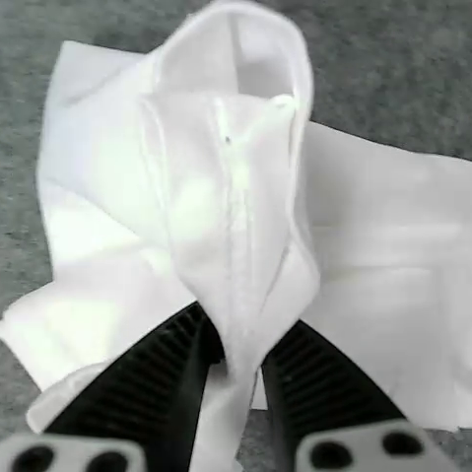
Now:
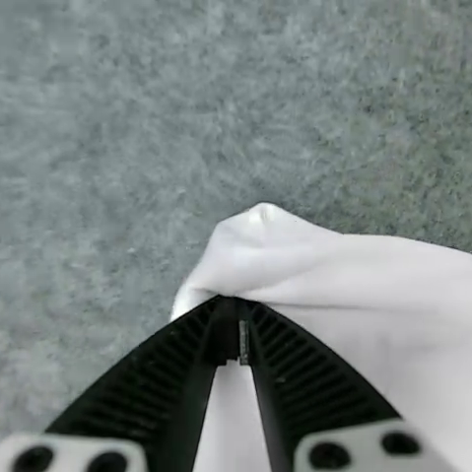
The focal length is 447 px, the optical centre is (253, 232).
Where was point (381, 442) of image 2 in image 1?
on the gripper
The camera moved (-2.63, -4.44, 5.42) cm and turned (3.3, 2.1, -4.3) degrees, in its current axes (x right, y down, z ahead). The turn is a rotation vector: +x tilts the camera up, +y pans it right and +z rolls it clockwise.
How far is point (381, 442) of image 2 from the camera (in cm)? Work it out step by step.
Same point in image 1: it moves with the camera, so can't triangulate
Estimated depth: about 7.7 cm
